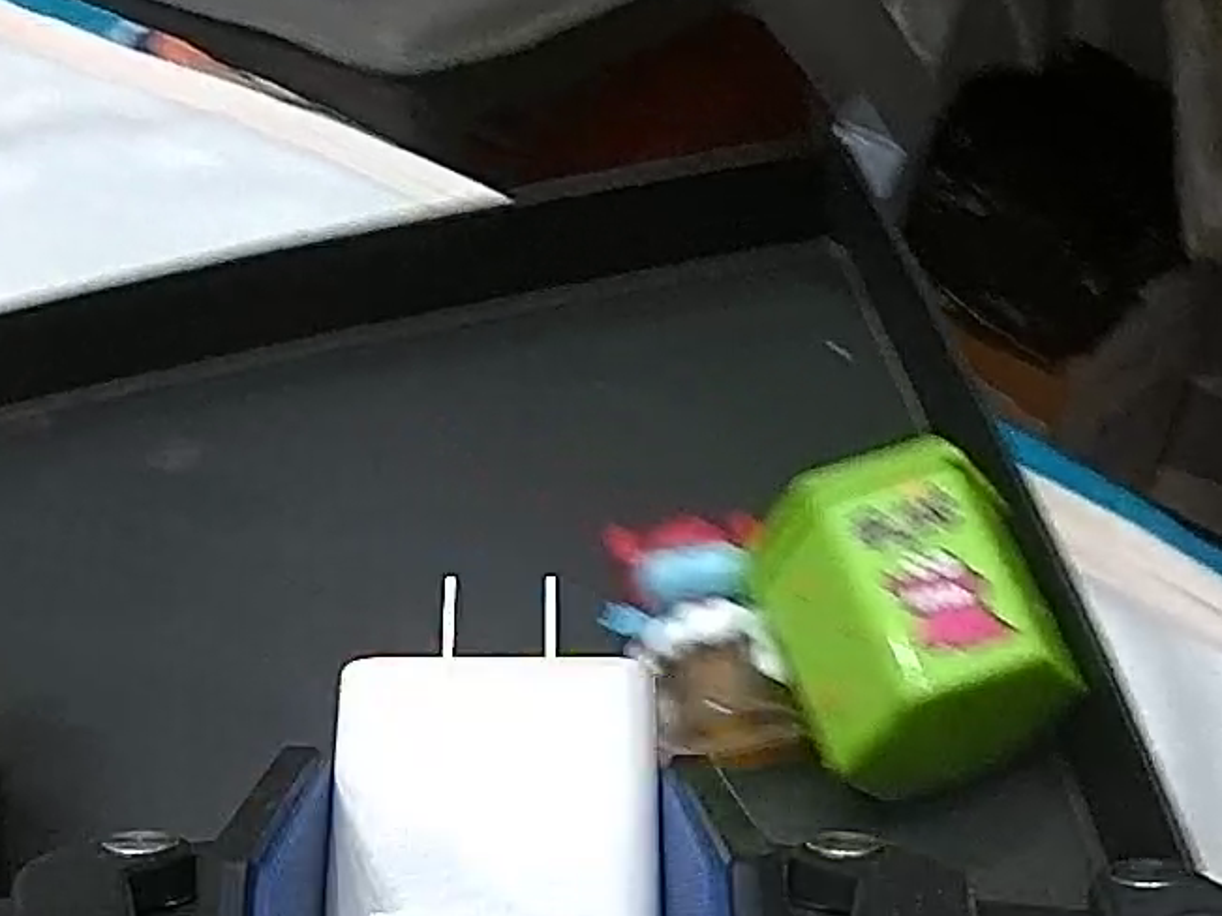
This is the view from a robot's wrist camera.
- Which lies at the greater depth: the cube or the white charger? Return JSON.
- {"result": "cube"}
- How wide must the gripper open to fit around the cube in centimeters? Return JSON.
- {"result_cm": 5.1}
